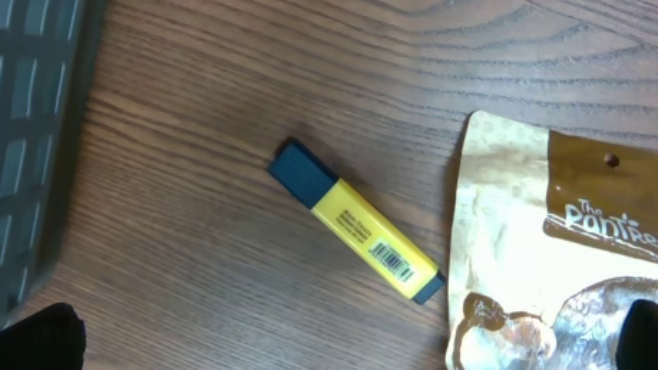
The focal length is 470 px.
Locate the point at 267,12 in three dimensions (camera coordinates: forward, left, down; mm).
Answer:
(254, 34, -96)

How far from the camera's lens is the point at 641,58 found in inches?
9.50

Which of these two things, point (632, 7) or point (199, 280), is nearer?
point (632, 7)

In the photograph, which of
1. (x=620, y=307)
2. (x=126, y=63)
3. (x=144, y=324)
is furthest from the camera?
(x=144, y=324)

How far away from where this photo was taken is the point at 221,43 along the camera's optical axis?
0.851 ft

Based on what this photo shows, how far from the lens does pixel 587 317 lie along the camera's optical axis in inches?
9.49

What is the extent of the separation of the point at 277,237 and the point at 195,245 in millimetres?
51

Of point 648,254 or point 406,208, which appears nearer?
point 648,254

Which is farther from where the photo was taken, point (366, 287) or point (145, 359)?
point (145, 359)

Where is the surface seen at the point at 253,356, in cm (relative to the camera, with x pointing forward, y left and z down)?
(29.1, 4.7, 10.6)

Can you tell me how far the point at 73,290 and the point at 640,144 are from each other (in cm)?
34.4

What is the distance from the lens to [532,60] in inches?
9.70

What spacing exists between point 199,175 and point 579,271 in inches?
8.30

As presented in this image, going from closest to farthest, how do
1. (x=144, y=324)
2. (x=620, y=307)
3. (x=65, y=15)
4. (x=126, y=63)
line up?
(x=65, y=15)
(x=620, y=307)
(x=126, y=63)
(x=144, y=324)

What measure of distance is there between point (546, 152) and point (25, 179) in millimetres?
258

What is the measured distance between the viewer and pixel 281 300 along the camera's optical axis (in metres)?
0.283

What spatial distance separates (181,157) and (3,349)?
0.207 m

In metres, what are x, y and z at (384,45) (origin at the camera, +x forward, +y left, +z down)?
(0.252, -0.031, -0.076)

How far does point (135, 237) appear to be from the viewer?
0.285m

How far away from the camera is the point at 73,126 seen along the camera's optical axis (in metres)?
0.262

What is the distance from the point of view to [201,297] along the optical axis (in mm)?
288

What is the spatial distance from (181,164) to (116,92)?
0.056 metres

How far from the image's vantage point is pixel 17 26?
177 millimetres
